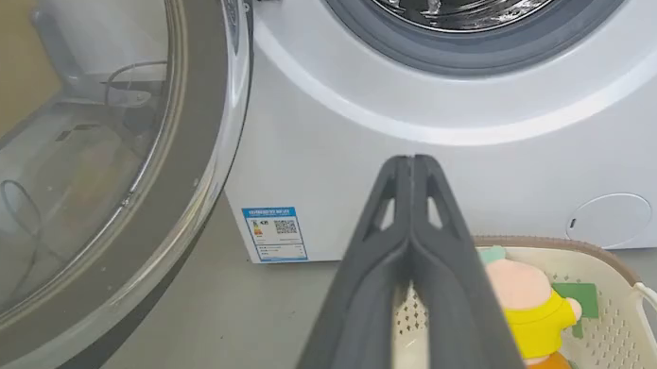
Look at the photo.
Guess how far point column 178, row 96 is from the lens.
about 34.4 centimeters
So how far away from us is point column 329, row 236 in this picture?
about 64.4 centimeters
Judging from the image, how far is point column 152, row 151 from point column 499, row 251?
about 35.5 centimeters
